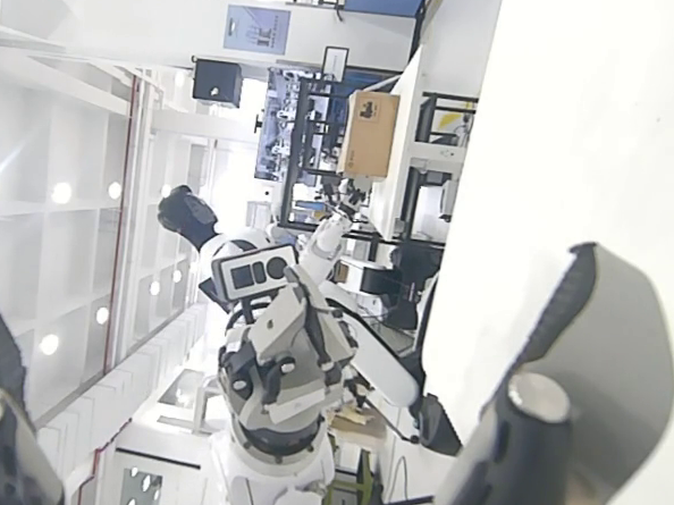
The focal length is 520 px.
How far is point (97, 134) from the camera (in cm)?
567.7
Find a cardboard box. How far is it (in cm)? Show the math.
Position in the image: (370, 109)
Opposite edges: (363, 176), (375, 92)
Span in the image = √((375 - 363)² + (176 - 92)²) = 85 px
Physical span ≈ 27.4 cm
Distance from the camera = focal length · physical span / span in the image = 520 · 27.4 / 85 = 167.6 cm
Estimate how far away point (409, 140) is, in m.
1.439
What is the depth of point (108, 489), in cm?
582.0
